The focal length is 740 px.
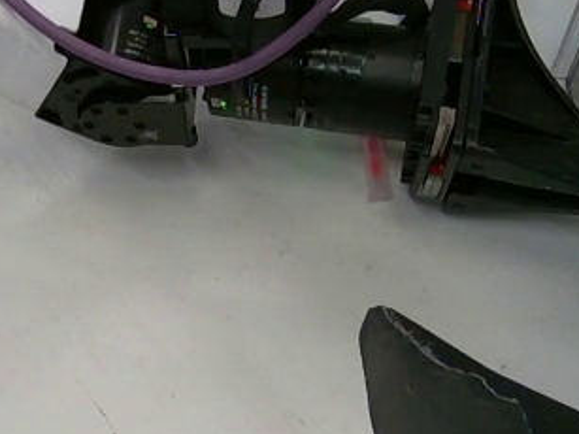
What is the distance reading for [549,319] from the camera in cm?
38.4

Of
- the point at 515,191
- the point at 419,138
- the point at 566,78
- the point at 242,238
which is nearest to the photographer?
the point at 419,138

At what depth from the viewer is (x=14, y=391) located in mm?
372

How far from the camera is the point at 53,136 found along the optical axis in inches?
17.95

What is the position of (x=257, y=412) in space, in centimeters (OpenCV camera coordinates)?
(-1.6, 9.7, 36.4)

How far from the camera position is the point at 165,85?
0.36 metres

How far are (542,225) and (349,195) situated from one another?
0.336 ft

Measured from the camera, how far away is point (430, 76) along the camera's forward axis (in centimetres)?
34.4

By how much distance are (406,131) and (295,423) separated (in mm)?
153

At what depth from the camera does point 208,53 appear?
1.178 ft

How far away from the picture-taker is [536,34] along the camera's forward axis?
481 mm

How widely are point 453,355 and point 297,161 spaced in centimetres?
32.6

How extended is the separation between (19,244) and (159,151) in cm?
10.0

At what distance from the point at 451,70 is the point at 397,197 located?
94mm

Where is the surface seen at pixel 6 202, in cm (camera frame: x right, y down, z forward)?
(-17.2, -0.9, 43.3)

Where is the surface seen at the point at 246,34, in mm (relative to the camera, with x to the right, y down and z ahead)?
(-20, -82, 338)

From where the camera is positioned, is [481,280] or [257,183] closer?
[481,280]

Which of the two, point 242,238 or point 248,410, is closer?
point 248,410

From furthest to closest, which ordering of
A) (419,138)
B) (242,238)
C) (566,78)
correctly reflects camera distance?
(566,78) → (242,238) → (419,138)

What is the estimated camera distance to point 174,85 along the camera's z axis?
0.35m

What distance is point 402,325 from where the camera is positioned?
133 mm

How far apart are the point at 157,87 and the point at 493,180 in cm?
17.1
